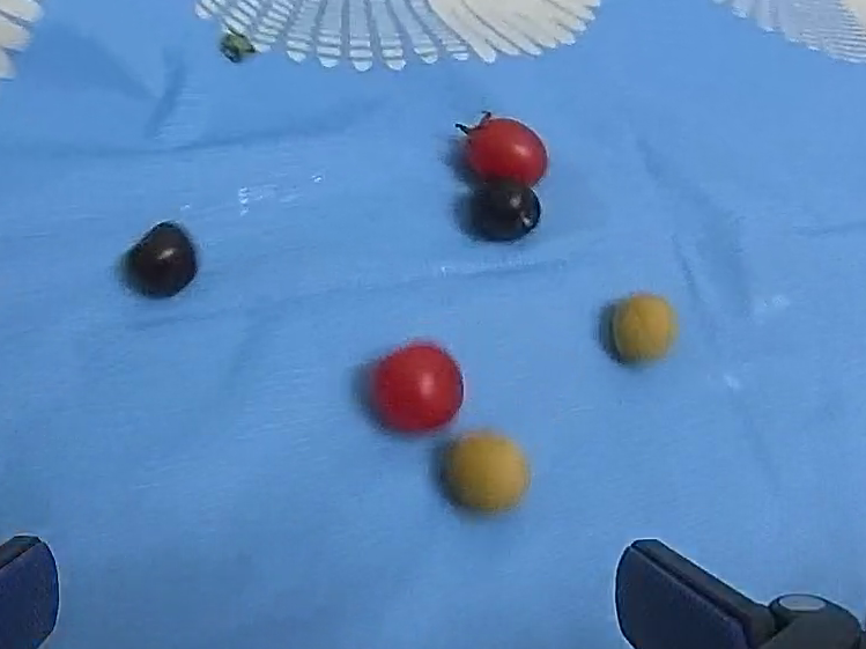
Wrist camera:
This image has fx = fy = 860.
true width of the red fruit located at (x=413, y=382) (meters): 0.031
